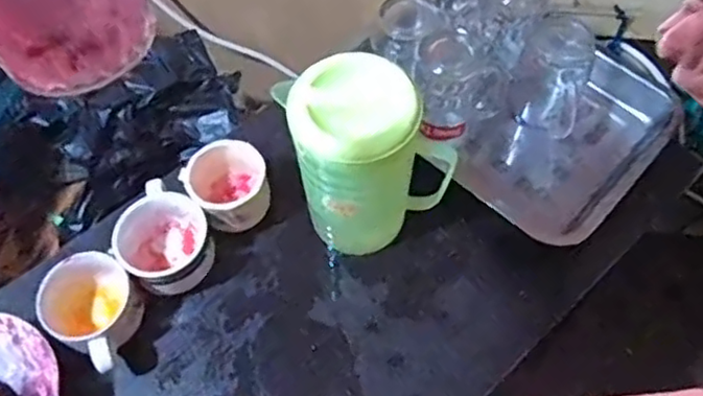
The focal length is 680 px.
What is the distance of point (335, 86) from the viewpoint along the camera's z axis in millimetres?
555

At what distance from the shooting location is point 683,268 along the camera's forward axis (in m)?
0.594

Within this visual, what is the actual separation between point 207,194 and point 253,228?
0.060 metres

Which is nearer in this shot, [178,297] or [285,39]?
[178,297]

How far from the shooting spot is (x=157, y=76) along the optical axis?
2.640ft

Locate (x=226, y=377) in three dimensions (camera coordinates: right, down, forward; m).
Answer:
(-0.116, 0.165, 0.651)

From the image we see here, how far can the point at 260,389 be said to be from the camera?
646 millimetres

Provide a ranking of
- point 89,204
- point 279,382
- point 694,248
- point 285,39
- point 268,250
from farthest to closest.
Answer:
point 285,39 > point 89,204 > point 268,250 > point 279,382 > point 694,248

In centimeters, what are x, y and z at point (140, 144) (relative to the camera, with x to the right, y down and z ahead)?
(-24.8, -6.5, 80.8)

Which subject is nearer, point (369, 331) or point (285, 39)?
point (369, 331)

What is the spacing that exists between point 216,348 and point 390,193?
0.732ft

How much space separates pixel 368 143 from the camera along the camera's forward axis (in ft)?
1.744

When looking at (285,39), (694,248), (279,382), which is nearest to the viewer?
(694,248)

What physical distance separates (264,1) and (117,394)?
1.922 feet

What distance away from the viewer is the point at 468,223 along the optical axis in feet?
2.265

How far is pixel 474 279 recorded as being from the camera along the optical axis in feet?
2.232

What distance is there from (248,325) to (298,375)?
0.071m

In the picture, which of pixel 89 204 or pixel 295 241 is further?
pixel 89 204

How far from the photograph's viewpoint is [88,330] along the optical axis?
65.3cm

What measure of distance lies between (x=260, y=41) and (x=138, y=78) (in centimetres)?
28.6

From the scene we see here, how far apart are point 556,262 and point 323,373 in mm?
245

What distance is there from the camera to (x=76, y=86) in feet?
0.842

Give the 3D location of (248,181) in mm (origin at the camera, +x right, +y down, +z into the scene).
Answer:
(-108, -19, 720)
